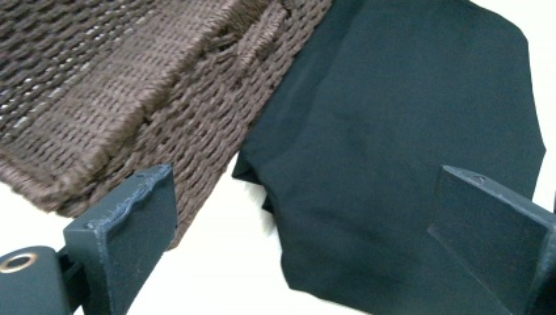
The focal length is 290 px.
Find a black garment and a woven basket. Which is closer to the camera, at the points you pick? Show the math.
Black garment: at (401, 100), depth ≈ 23.6 cm
Woven basket: at (211, 54), depth ≈ 19.2 cm
Depths: 19.2 < 23.6
Closer to the camera: woven basket
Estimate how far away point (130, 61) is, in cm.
37.1
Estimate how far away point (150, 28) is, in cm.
40.3
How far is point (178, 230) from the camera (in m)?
0.23
